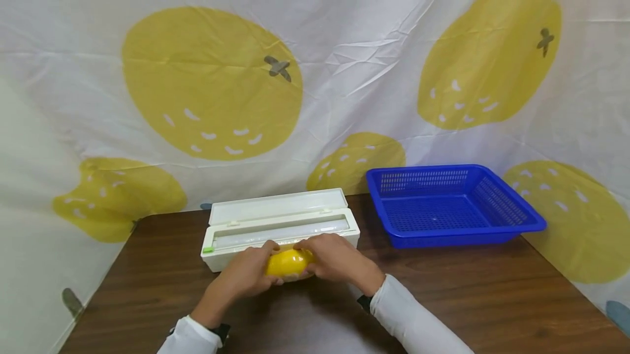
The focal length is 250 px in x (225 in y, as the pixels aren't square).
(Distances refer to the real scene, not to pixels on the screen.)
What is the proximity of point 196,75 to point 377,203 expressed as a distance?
470 millimetres

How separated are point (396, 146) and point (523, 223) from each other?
0.35m

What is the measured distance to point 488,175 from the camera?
27.27 inches

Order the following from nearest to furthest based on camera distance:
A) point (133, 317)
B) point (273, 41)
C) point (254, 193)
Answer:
1. point (273, 41)
2. point (133, 317)
3. point (254, 193)

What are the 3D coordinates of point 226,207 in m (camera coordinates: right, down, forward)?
(-0.230, 0.080, 0.630)

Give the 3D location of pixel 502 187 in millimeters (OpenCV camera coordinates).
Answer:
(472, 28, 652)

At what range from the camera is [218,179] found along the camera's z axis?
0.64 m

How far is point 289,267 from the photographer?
19.62 inches

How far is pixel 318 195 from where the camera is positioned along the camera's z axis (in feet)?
2.17

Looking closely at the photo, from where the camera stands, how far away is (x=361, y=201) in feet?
2.57

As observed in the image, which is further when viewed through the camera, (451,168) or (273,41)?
(451,168)

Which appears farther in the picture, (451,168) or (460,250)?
(451,168)

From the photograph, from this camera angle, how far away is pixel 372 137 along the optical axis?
655mm

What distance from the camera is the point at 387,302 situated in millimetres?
384

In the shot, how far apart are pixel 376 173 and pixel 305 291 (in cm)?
37.8

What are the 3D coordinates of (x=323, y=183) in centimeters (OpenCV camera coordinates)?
(1.2, 1.8, 73.8)

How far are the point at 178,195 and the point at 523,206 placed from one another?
2.800 feet

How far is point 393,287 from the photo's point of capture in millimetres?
394

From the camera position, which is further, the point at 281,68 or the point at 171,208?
the point at 171,208

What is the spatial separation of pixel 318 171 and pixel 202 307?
16.62 inches

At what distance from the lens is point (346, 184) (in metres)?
0.75

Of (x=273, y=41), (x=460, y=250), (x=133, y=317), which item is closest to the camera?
(x=273, y=41)

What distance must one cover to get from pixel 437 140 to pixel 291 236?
48.2 centimetres
